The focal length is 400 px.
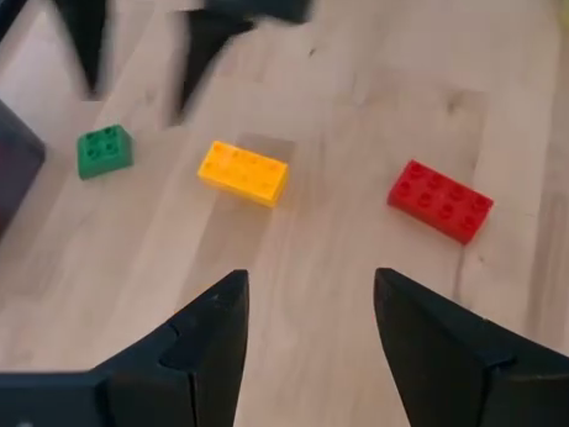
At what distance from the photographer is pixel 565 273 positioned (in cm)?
27.1

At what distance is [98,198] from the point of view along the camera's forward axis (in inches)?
13.27

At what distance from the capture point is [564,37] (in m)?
0.334

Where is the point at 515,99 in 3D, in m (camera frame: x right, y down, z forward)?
(0.183, -0.091, 0.320)

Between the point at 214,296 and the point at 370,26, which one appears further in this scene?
the point at 370,26

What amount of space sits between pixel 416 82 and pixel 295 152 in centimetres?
11.8

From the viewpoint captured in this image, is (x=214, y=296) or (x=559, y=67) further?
(x=559, y=67)

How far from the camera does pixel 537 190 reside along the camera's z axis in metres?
0.293

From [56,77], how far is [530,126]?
0.429 m

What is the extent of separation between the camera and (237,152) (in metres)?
0.311

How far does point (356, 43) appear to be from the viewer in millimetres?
358

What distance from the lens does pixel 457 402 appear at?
0.066 meters

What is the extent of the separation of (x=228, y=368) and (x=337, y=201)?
0.787 ft

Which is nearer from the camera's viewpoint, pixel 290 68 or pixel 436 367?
pixel 436 367

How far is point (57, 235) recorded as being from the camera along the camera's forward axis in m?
0.330

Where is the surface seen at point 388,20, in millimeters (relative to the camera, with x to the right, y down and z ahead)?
(93, -174, 362)

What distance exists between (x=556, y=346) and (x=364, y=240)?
13.8cm

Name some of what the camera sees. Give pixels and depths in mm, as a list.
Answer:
- green block [105,151]: 328 mm
